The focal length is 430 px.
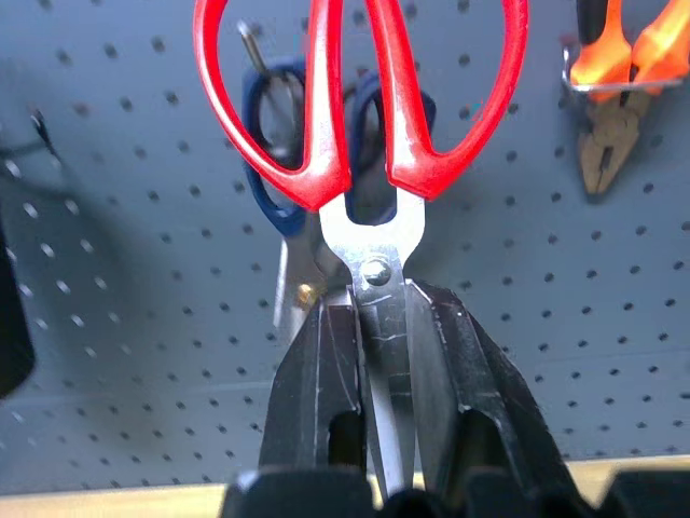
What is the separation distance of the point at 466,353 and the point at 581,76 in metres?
0.158

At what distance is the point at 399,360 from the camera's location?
0.325 feet

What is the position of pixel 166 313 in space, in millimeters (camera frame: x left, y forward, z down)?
(112, 266, 33)

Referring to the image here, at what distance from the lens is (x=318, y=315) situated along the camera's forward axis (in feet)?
0.277

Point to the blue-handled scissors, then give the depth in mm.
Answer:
(286,220), 197 mm

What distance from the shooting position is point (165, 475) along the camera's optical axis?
332mm

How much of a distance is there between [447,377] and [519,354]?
0.224 metres

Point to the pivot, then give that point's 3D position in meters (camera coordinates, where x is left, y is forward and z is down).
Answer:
[376, 271], at (-0.007, 0.101, 0.002)

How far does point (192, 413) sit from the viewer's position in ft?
0.995

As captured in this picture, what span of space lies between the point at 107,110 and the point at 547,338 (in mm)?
281

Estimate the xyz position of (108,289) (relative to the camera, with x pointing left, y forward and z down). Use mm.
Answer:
(146, 261, 18)

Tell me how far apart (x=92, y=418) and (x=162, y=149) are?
0.710ft

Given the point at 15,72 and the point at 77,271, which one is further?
the point at 77,271

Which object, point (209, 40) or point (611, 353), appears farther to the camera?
point (611, 353)

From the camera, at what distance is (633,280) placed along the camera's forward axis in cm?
24.4

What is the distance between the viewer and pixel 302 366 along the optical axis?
0.238 feet

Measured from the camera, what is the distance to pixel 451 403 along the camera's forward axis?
0.066 meters

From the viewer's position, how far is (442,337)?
75 millimetres

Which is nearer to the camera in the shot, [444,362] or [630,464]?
[444,362]
